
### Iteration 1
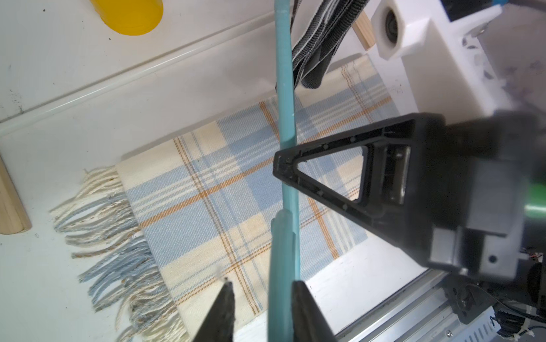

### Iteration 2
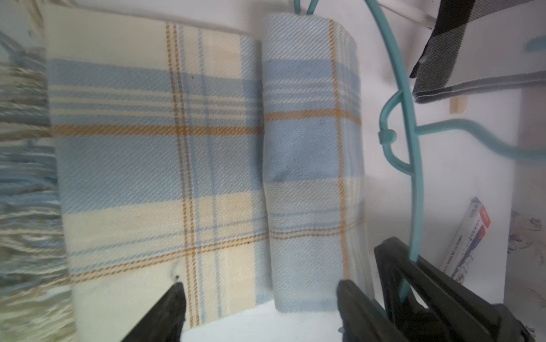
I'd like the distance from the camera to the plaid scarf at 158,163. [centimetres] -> 18.2
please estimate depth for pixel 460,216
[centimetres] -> 42.1
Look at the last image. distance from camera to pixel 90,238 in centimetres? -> 16.3
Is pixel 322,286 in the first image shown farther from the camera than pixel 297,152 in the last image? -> Yes.
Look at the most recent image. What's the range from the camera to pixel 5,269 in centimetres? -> 15.4
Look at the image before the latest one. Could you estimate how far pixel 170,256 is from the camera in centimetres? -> 28.1
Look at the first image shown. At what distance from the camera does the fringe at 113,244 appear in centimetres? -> 28.0
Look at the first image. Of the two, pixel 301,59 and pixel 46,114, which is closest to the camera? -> pixel 301,59
